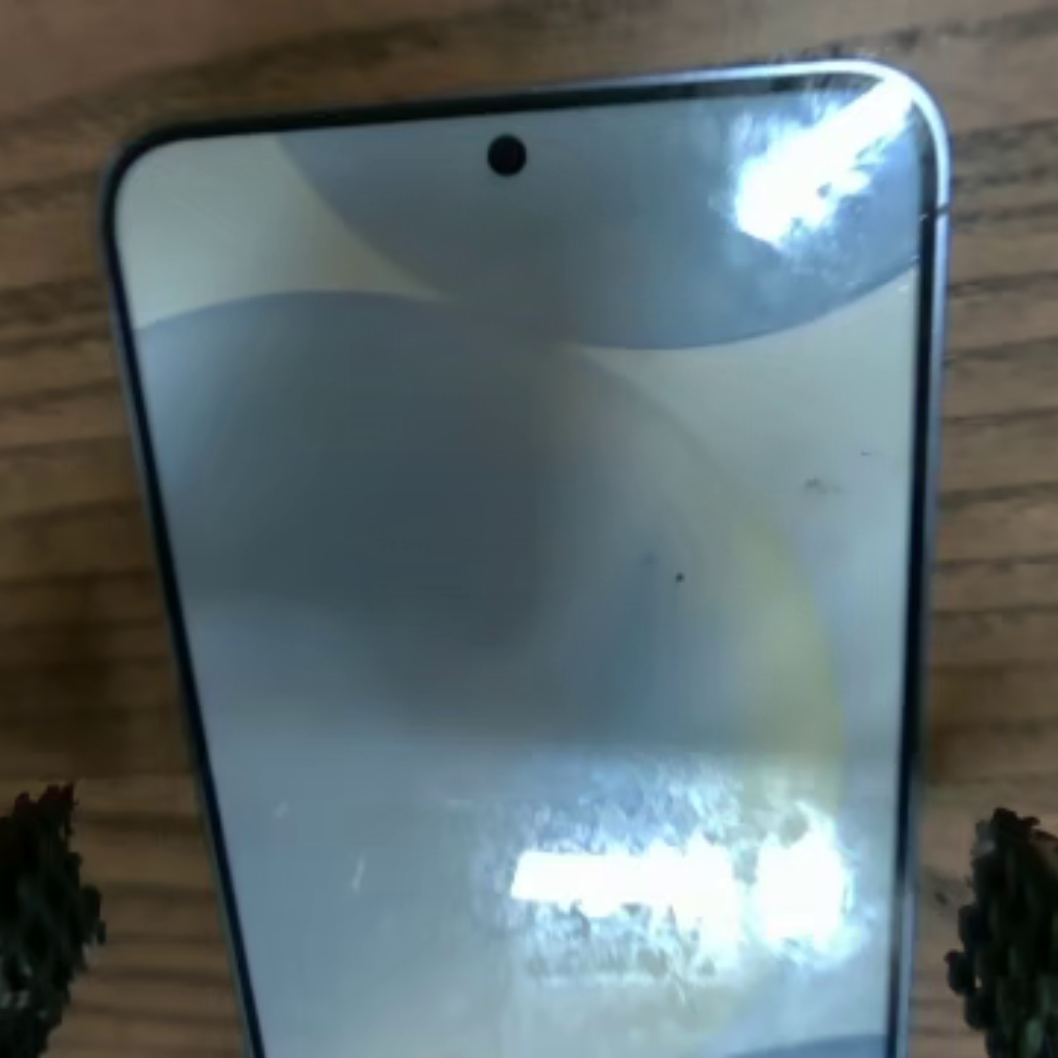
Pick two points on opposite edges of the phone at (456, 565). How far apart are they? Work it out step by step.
Real size ≈ 7.6 cm
Endpoints: (163, 570), (927, 557)
Apparent size = √((927 − 163)² + (570 − 557)²) = 764 px
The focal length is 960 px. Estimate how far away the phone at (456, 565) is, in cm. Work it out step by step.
Distance = focal length × real size / apparent size = 960 × 7.6 / 764 = 9.5 cm
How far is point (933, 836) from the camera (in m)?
0.110
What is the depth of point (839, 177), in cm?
8.2
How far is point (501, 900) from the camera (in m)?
0.104
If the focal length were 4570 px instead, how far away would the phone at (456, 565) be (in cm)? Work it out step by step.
Distance = focal length × real size / apparent size = 4570 × 7.6 / 764 = 45.5 cm
